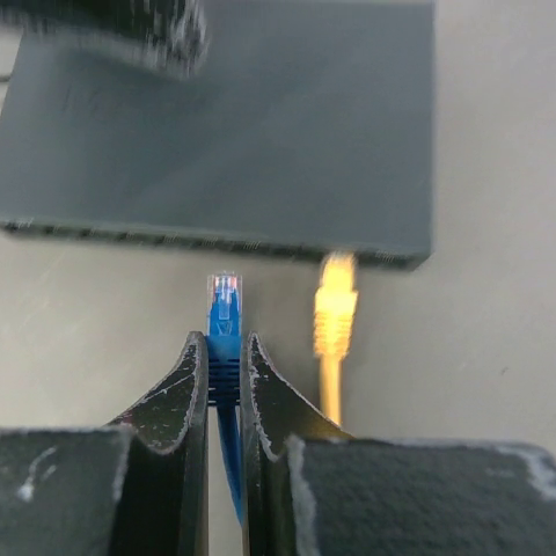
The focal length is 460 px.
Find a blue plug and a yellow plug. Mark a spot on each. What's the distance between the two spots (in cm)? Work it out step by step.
Blue plug: at (224, 304), depth: about 14.3 cm
Yellow plug: at (336, 307), depth: about 15.2 cm
Difference across the image: about 3.7 cm
Depth difference = 15.2 - 14.3 = 0.9 cm
Straight-line distance = sqrt(difference across the image^2 + depth difference^2) = sqrt(3.7^2 + 0.9^2) = 3.8 cm
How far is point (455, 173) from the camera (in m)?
0.177
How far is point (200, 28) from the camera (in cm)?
11.4
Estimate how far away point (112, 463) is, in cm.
3.2
